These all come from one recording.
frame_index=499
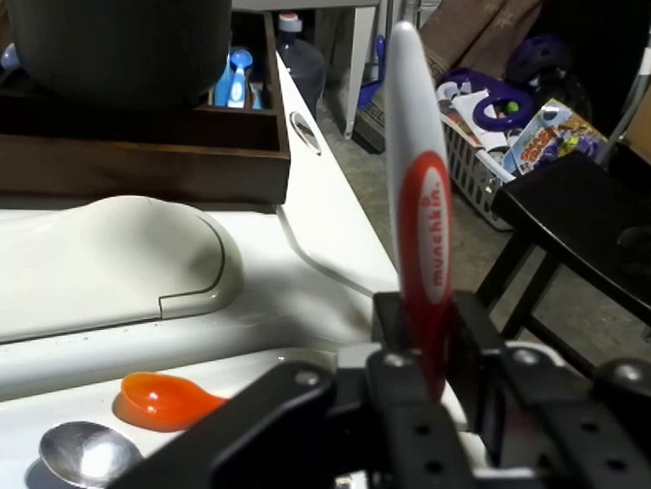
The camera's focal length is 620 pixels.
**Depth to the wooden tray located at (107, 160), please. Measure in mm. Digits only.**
509

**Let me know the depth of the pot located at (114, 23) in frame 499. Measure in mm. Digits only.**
473

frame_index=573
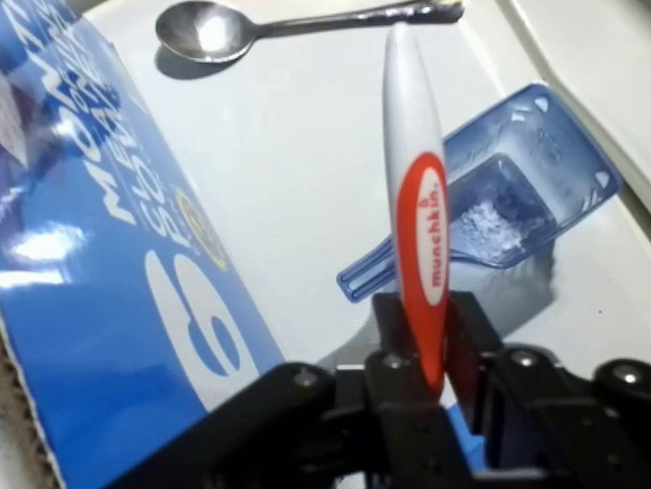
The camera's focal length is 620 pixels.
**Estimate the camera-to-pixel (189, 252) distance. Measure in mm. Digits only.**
264

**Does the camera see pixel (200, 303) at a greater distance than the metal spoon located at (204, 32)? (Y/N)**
N.

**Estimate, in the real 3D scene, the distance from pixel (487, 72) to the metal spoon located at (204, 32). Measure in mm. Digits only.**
168

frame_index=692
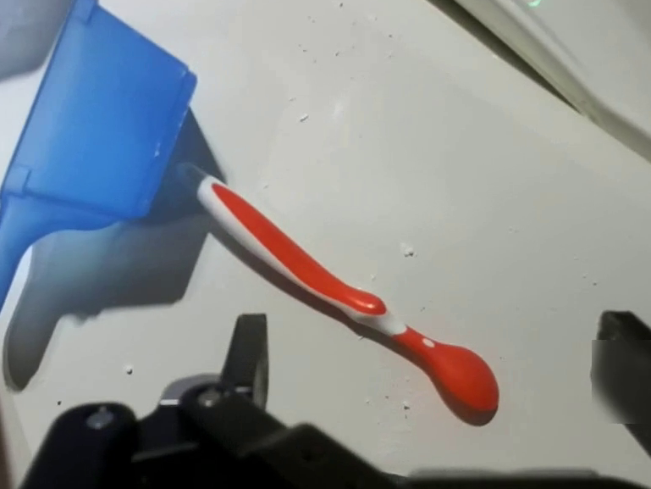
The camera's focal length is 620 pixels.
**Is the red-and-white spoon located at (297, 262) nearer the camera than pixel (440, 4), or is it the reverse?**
red-and-white spoon located at (297, 262)

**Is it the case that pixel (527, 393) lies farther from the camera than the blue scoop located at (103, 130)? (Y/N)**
Y.

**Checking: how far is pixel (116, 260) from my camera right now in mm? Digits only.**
262

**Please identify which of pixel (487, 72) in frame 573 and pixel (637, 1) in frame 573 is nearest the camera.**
pixel (487, 72) in frame 573

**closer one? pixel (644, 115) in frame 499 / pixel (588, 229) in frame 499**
pixel (588, 229) in frame 499

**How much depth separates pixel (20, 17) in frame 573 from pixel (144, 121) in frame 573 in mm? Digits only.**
113

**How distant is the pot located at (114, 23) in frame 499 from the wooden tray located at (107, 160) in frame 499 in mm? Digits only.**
106

